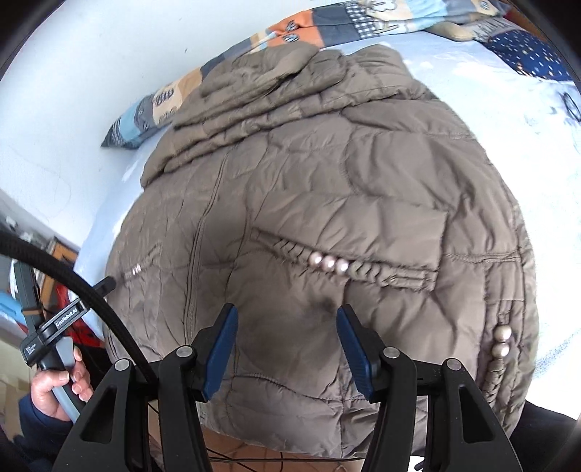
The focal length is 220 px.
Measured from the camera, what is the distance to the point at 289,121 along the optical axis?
23.5 centimetres

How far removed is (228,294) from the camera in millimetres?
171

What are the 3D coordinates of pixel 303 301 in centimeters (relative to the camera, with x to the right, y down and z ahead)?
(1.1, 3.4, 14.1)

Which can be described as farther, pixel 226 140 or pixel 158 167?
pixel 158 167

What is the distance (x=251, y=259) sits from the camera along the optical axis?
17.1 cm

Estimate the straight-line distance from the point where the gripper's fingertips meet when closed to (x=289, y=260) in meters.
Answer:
0.038

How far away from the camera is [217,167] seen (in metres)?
0.258

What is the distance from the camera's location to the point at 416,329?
0.100 m

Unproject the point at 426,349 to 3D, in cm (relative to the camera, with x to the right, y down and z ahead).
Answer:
(7.4, 5.3, 9.2)

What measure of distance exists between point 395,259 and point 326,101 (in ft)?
0.640

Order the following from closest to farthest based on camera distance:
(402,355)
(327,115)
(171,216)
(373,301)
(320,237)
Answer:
(402,355)
(373,301)
(320,237)
(327,115)
(171,216)

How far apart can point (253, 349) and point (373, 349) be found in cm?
10.0

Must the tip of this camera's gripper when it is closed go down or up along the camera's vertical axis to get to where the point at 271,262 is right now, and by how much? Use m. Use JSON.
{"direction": "up", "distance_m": 0.027}

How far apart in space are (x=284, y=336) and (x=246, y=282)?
5.0cm

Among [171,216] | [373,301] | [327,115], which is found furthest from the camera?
[171,216]

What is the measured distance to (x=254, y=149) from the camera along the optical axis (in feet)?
0.773

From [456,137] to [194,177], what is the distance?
29.7 cm

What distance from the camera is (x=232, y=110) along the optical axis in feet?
0.816

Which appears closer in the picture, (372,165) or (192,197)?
(372,165)

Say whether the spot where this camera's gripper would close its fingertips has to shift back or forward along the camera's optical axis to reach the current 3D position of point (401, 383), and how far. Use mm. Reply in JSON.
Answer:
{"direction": "back", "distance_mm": 74}

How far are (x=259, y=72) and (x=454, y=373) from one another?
0.366 metres

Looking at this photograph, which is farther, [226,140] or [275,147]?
[226,140]

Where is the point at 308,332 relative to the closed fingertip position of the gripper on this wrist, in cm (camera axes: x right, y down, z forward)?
(1.3, 1.7, 0.7)

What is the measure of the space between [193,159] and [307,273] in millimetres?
269

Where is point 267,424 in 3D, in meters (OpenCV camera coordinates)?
(-0.014, 0.131, 0.128)

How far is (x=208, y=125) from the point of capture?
0.265 meters

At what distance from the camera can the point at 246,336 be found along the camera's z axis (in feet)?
0.509
